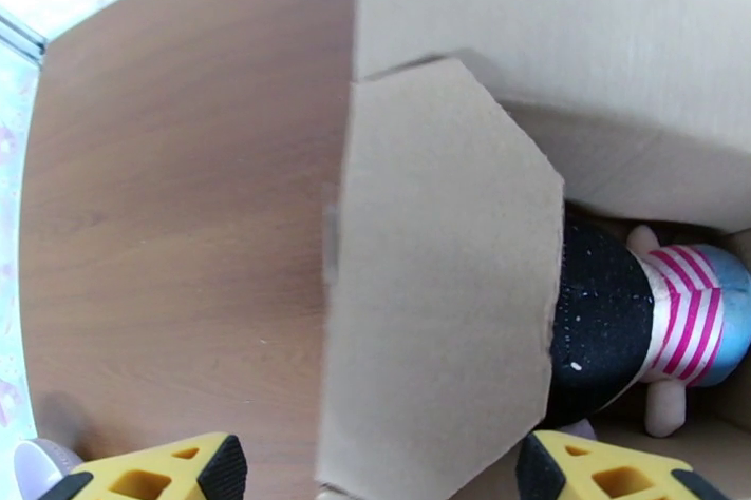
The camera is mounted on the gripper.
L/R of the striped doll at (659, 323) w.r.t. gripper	Right
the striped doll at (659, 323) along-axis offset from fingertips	8.2 centimetres
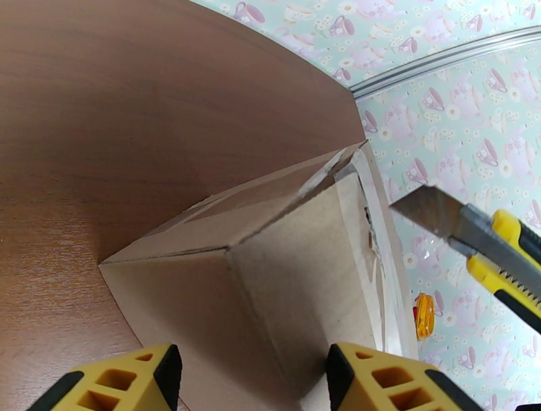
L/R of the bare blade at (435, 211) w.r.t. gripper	Right
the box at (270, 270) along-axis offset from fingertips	0.7 centimetres
